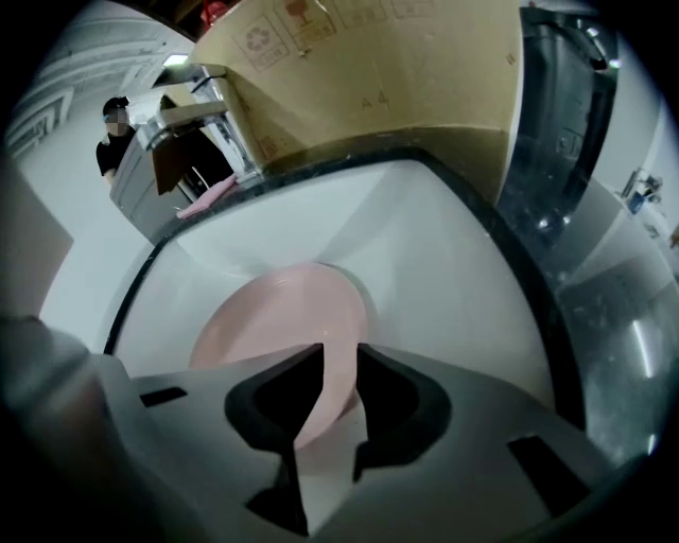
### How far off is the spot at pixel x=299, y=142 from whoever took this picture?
21.0 centimetres.

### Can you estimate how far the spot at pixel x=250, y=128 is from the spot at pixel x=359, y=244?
24.5 centimetres.

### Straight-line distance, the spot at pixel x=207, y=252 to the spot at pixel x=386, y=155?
32.5 centimetres.

